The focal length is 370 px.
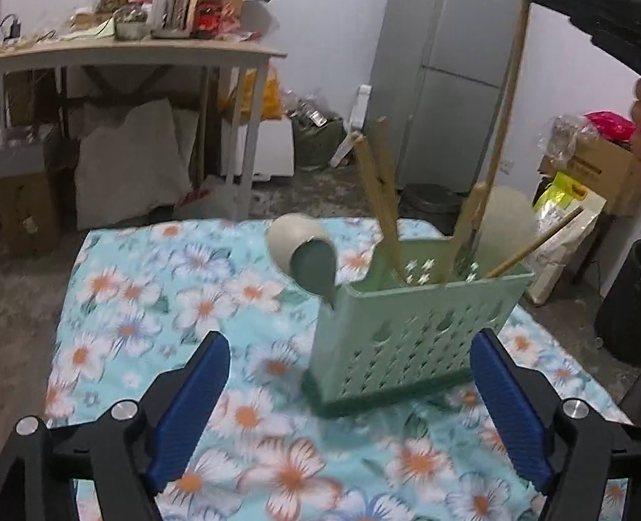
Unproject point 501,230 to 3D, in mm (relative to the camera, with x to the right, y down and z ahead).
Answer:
(161, -26, 305)

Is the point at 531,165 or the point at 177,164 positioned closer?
the point at 177,164

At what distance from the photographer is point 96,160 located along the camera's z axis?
1.171m

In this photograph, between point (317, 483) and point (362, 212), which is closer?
point (317, 483)

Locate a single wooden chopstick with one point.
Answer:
[508, 96]

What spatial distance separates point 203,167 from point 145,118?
0.489 m

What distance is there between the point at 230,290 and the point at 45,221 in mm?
1117

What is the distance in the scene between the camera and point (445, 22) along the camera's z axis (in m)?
1.568

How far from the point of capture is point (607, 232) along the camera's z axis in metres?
1.431

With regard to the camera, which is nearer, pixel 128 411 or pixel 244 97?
pixel 128 411

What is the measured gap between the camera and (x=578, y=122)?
50.16 inches

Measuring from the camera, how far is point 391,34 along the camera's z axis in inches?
76.24

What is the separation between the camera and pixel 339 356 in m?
0.269

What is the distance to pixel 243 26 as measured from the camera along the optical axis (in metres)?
1.841

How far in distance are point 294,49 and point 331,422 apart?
222.7 cm

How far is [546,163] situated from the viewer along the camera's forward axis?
1481mm

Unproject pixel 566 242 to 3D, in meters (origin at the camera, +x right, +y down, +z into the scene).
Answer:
(0.969, -0.061, 1.249)

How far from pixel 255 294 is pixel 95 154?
1.155 meters

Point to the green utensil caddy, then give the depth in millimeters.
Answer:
[410,333], 277 millimeters
